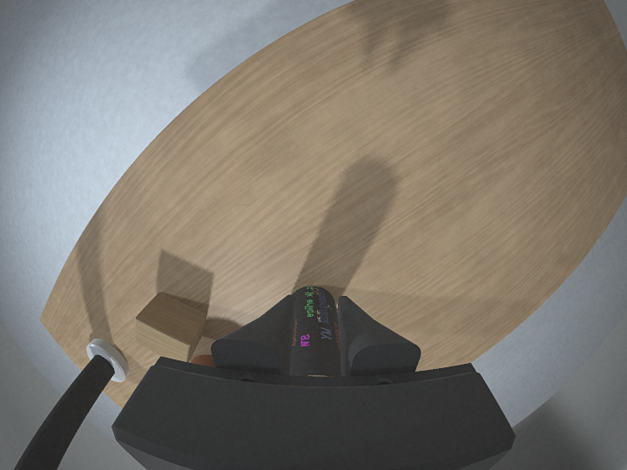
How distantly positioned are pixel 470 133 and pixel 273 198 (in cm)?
22.3

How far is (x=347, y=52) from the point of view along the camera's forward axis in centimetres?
20.1

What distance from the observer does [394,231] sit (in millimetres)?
256

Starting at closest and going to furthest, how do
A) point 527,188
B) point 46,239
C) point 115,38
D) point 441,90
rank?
point 441,90
point 527,188
point 115,38
point 46,239

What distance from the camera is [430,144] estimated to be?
0.752 feet

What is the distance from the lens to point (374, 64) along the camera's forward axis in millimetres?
205

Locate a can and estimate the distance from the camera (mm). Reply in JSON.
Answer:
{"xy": [315, 334], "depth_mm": 189}

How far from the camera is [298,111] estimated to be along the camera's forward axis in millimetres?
219

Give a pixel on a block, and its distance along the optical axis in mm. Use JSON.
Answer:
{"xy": [170, 327], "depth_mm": 231}

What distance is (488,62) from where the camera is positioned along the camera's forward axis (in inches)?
7.78

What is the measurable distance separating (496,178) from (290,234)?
0.248 m

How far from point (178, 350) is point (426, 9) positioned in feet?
1.512

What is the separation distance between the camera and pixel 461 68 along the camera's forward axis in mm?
202

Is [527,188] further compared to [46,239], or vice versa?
[46,239]

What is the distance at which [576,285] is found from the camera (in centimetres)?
145.8

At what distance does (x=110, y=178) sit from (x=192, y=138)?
1391 mm

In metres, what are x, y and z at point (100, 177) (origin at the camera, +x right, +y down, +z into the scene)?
(-1.253, -0.341, 1.101)

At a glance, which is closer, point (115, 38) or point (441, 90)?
point (441, 90)

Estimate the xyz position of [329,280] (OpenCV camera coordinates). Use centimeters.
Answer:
(1.7, 4.9, 27.1)
